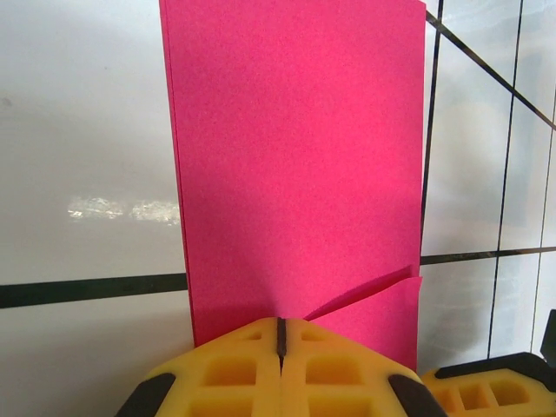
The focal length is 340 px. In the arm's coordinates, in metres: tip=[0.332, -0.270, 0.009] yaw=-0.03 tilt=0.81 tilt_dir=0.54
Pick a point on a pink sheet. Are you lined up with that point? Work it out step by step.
Pink sheet: at (296, 95)
Where the gripper would land if lowered straight down: (273, 332)
Offset right in the image ~ 0.007 m
Offset up in the image ~ 0.066 m
Image right, in the arm's axes = (cos(yaw), sin(yaw)) = (cos(-0.03), sin(-0.03)) = (1.000, -0.030)
Image up, in the arm's axes = (-sin(yaw), cos(yaw)) = (0.030, 1.000)
Move = offset right * image right + offset up * image up = 0.007 * (1.000, -0.030) + 0.066 * (0.030, 1.000) = (0.009, 0.066) m
Goal = tip + move = (0.332, -0.270) + (0.009, 0.066) = (0.341, -0.204) m
Length of the move = sqrt(0.009**2 + 0.066**2) = 0.067 m
Lined up (within 0.02 m)? 0.067 >= 0.02, so no
